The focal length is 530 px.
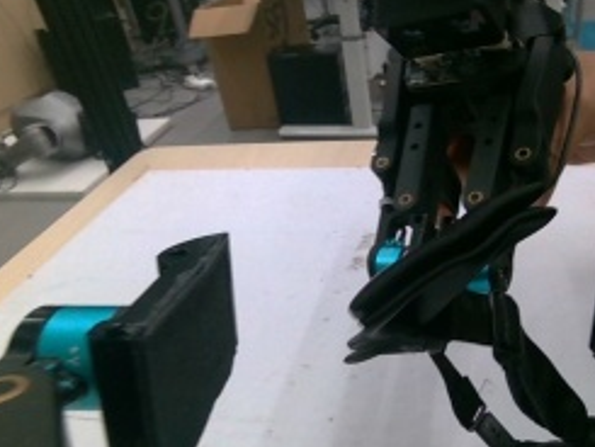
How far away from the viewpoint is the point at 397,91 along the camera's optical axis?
0.210 m

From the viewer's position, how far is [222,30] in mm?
2189

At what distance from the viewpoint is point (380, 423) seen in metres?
0.287

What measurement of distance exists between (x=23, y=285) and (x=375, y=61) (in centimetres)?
191.0

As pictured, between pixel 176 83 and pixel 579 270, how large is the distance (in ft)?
10.489

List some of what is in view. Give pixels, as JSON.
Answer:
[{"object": "black strap", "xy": [455, 280]}]

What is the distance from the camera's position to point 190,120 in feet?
8.963

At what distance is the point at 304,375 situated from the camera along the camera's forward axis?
1.075 ft

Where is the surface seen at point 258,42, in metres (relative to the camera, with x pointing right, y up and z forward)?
(-0.151, 0.737, 2.211)

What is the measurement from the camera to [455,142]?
0.698ft

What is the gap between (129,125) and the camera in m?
1.470

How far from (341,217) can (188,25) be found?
3441 millimetres

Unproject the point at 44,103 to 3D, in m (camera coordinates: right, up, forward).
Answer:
(-1.040, 0.498, 2.349)

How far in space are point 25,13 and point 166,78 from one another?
79.3 centimetres

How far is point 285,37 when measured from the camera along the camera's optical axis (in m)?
2.386

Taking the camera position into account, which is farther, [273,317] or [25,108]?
[25,108]

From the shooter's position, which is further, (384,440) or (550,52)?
(384,440)
